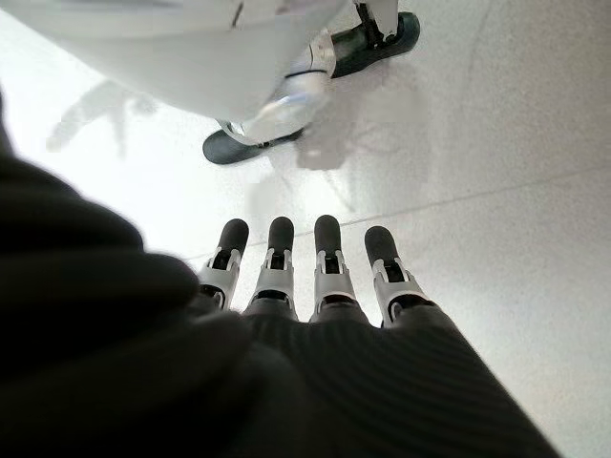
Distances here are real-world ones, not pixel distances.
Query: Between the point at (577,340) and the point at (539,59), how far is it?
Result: 19.4 inches
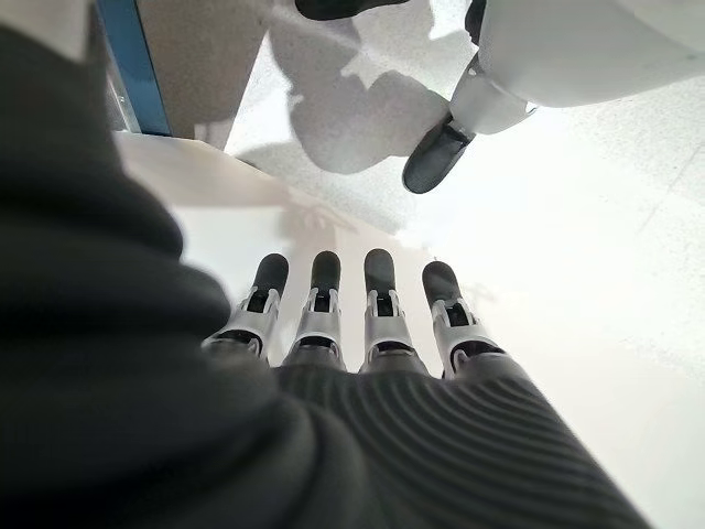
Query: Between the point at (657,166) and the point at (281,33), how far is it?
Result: 24.2 inches
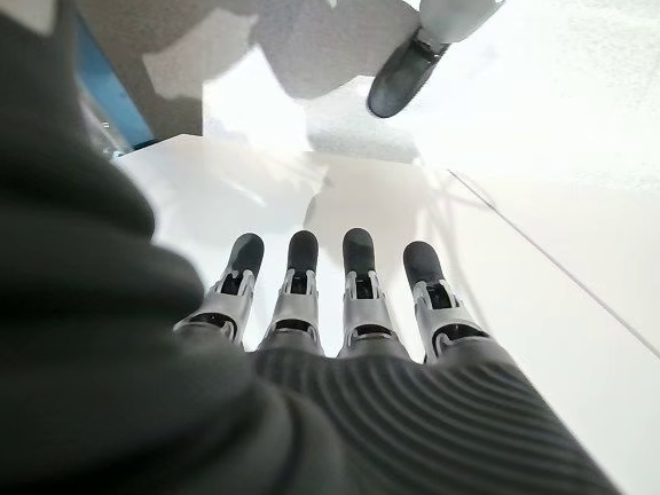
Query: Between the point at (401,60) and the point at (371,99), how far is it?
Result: 2.6 inches
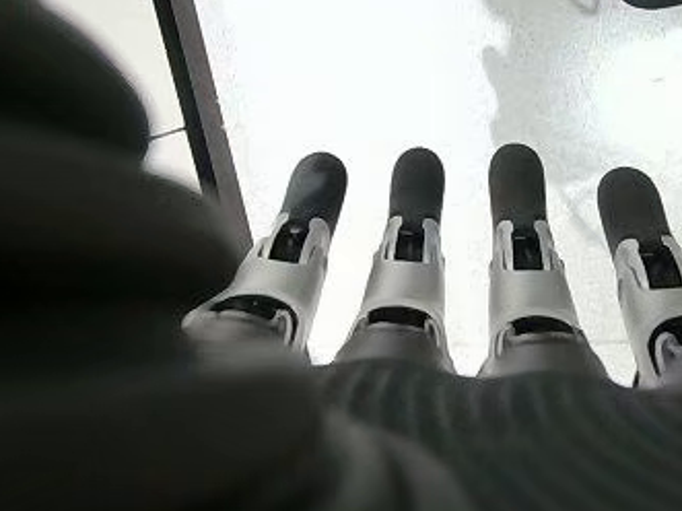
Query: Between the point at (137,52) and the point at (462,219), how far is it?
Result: 13.4 inches
